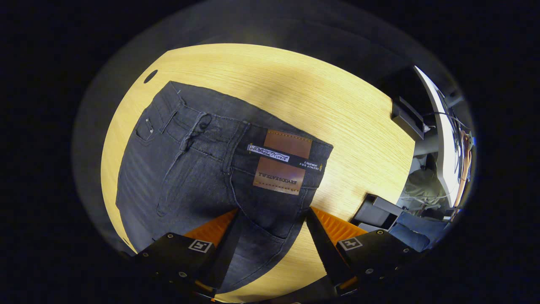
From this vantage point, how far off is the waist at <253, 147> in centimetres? about 14.6 centimetres
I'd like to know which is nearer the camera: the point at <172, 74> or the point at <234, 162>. the point at <234, 162>
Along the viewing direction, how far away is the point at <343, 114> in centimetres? about 15.2 centimetres
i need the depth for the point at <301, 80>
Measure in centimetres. about 16.0 centimetres
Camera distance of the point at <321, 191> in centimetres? about 14.5 centimetres
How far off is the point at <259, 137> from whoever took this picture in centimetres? about 14.8 centimetres
